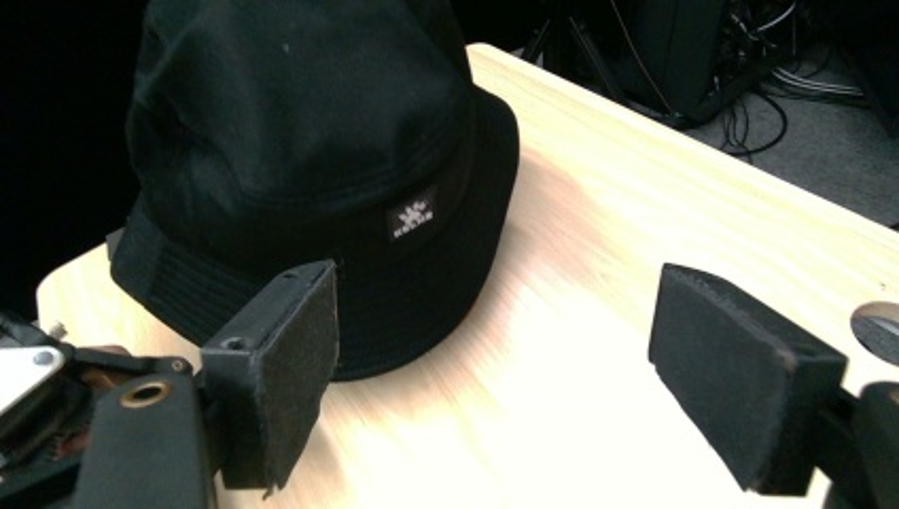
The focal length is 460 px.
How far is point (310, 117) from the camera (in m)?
0.20
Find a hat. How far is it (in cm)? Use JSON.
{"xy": [323, 143], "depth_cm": 19.7}
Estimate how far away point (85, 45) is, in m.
0.86
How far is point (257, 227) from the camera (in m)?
0.21
